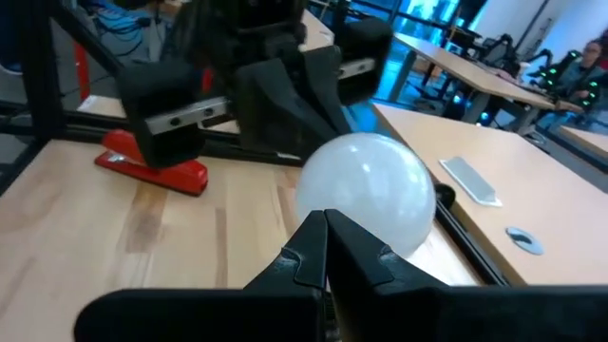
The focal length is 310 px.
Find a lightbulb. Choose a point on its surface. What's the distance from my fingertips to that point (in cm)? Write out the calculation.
Where the fingertips would meet: pixel (333, 220), depth: about 10.9 cm
Lightbulb: pixel (364, 179), depth: about 11.9 cm
Forward = object depth - fingertip depth = 11.9 - 10.9 = 1.0 cm
Right of the fingertips: about 1.3 cm
Down from the fingertips: about -1.4 cm
Distance = sqrt(forward^2 + right^2 + down^2) = sqrt(1.0^2 + 1.3^2 + (-1.4)^2) = 2.2 cm
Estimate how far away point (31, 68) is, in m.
0.45
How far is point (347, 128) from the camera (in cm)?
17.3
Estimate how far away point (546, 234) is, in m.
0.71
